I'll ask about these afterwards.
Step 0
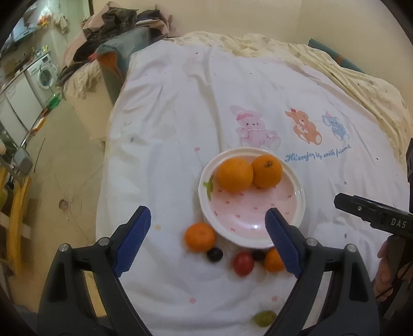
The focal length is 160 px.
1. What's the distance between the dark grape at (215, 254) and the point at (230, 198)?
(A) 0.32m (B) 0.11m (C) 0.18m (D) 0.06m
(B) 0.11m
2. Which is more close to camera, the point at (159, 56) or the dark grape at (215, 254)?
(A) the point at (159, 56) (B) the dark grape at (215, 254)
(B) the dark grape at (215, 254)
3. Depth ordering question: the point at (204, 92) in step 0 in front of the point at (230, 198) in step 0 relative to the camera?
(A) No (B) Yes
(A) No
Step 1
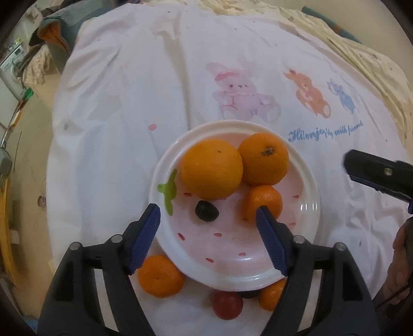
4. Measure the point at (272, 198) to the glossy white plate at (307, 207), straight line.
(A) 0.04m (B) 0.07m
(B) 0.07m
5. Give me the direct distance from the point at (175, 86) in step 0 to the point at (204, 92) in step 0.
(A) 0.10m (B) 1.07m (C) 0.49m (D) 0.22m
(A) 0.10m
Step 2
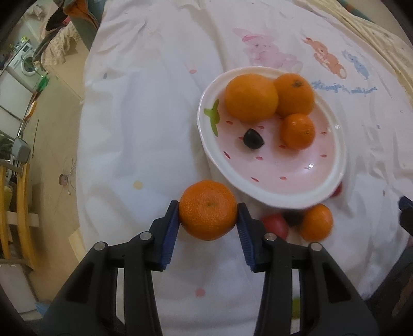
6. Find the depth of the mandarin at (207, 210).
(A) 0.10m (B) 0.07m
(A) 0.10m
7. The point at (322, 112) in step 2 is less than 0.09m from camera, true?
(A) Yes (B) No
(B) No
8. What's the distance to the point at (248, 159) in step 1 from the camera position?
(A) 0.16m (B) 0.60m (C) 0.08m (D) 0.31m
(A) 0.16m
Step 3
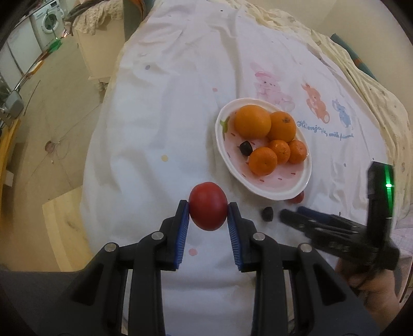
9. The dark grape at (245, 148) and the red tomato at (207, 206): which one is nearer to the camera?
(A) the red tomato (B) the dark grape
(A) the red tomato
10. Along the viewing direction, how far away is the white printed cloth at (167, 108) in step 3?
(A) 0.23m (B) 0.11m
(A) 0.23m
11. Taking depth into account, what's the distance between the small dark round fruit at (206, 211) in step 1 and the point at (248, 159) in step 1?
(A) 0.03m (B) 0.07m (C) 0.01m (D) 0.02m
(B) 0.07m
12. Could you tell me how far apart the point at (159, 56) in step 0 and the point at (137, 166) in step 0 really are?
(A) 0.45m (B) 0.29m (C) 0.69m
(A) 0.45m
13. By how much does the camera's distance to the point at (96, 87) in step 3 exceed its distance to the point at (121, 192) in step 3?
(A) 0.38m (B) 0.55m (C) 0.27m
(B) 0.55m
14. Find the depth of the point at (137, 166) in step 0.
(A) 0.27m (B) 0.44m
(A) 0.27m
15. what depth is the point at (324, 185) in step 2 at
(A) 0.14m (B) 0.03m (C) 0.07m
(A) 0.14m
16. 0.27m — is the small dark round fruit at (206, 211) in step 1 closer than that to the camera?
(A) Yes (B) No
(A) Yes
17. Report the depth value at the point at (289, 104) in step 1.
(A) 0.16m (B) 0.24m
(B) 0.24m
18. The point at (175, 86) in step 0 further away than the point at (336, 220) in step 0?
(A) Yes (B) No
(A) Yes
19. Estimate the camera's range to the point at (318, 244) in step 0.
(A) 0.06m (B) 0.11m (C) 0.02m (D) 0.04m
(A) 0.06m
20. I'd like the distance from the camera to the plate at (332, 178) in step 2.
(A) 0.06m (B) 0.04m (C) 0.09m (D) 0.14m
(D) 0.14m
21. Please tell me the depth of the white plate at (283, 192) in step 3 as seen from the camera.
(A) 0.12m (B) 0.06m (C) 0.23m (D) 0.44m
(C) 0.23m
